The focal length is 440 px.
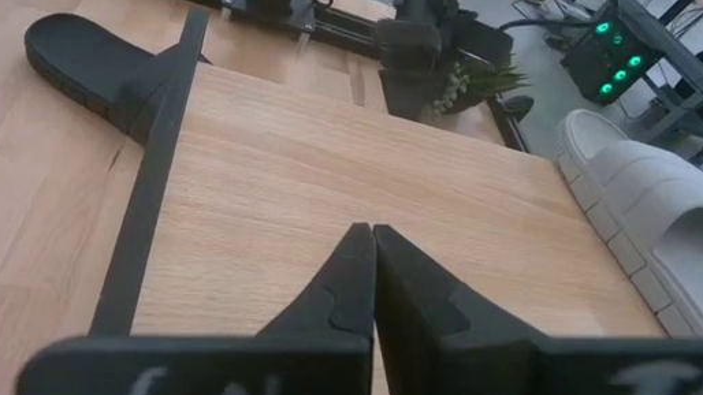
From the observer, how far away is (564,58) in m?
3.624

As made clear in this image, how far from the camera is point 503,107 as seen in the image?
0.658m

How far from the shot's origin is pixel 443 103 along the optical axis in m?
0.585

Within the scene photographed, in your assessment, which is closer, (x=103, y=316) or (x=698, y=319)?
(x=103, y=316)

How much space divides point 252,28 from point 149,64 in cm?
22.9

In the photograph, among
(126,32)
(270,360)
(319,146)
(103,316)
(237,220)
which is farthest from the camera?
(126,32)

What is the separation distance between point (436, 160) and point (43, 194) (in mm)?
288

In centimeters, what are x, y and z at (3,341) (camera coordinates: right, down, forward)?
(-20.7, 8.6, 25.7)

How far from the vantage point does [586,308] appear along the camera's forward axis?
26.3cm

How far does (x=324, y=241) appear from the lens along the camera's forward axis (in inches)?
8.52

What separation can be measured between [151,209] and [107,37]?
334 millimetres

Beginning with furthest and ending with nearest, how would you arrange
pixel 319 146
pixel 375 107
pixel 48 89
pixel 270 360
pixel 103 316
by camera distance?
pixel 375 107
pixel 48 89
pixel 319 146
pixel 103 316
pixel 270 360

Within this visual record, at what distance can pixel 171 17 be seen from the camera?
51.1 centimetres

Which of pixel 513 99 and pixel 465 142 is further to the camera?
pixel 513 99

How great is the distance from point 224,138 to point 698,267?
294 mm

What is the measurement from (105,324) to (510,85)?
0.551 meters

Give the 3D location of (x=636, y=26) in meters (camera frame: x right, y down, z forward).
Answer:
(2.010, -1.207, 3.138)

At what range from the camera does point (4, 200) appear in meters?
0.305

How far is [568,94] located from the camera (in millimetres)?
3238

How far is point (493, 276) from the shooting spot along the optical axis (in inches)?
9.77

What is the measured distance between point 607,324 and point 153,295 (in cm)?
24.3

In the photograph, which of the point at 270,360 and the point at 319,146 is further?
the point at 319,146

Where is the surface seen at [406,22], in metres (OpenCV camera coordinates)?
(0.044, -0.141, 0.354)
